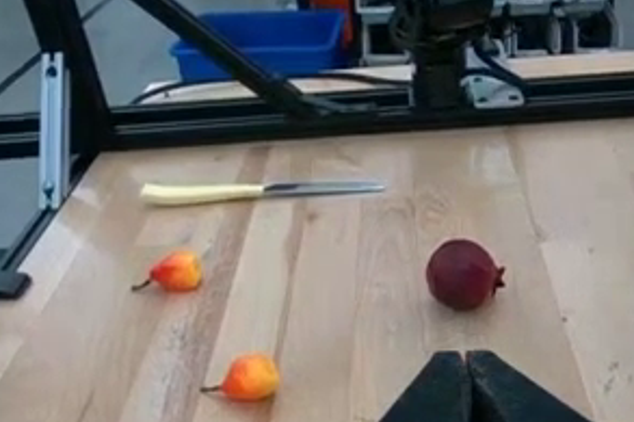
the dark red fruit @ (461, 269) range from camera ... 46 centimeters.
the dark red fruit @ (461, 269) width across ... 5 centimeters.
